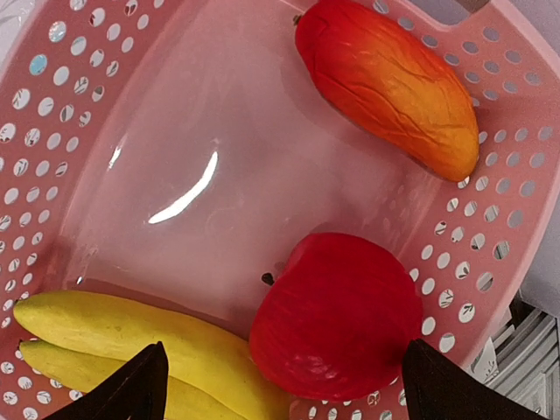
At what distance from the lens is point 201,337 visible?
5.53 inches

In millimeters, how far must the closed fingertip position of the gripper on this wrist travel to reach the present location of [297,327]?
13

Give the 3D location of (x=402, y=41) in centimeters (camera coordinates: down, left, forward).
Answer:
(-7.2, -5.3, 10.8)

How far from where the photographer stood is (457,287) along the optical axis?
0.372 ft

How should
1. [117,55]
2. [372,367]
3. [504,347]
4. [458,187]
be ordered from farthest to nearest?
1. [504,347]
2. [458,187]
3. [117,55]
4. [372,367]

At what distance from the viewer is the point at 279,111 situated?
0.500 feet

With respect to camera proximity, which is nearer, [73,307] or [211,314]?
[73,307]

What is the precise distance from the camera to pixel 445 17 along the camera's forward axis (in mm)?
99

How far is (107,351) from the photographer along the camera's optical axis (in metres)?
0.125

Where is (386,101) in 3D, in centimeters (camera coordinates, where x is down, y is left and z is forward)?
(-4.5, -4.4, 11.4)

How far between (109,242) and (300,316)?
0.118 meters

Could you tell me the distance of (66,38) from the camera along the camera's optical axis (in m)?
0.084

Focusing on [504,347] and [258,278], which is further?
[504,347]

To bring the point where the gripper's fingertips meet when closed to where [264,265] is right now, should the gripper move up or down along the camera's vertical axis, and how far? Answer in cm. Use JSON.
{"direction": "up", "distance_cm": 2.1}

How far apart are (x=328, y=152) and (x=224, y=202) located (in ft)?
0.201

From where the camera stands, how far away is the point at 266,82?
5.91 inches

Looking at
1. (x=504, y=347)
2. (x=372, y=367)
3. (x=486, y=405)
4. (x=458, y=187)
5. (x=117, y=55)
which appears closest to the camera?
(x=486, y=405)

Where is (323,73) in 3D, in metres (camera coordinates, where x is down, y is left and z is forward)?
(-0.058, -0.018, 0.120)

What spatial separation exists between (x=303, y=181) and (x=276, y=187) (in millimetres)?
14

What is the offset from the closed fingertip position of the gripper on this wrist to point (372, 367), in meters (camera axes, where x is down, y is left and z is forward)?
(0.006, -0.032, 0.002)

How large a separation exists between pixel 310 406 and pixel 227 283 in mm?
91

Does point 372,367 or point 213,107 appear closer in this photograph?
point 372,367

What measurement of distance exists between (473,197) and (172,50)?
0.179 m

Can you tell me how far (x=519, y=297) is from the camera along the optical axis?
212mm

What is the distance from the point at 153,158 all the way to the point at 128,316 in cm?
8.4

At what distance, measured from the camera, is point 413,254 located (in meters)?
0.156

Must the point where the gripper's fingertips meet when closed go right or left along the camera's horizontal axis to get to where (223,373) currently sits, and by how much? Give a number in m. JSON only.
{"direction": "left", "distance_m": 0.029}
